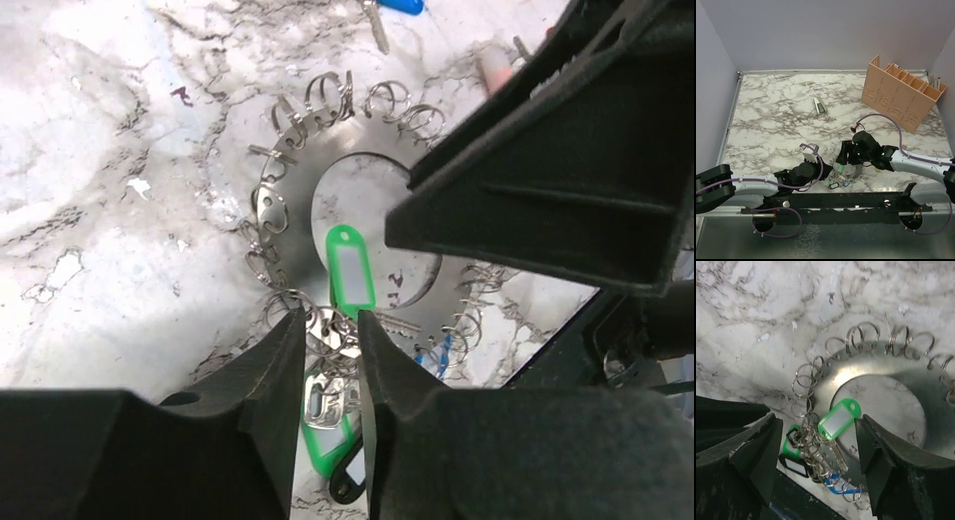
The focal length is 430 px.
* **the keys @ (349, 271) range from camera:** 21 centimeters
